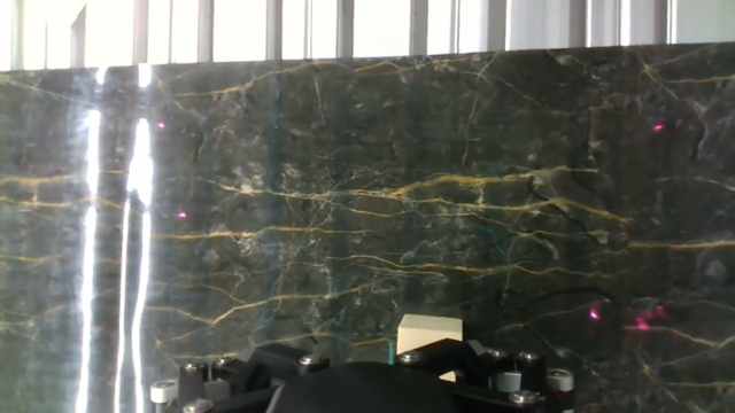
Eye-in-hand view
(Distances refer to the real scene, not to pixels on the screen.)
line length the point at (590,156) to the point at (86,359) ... 300 millimetres
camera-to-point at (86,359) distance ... 302 millimetres
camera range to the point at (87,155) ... 302 millimetres
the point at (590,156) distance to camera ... 259 millimetres
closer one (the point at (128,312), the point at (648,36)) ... the point at (648,36)
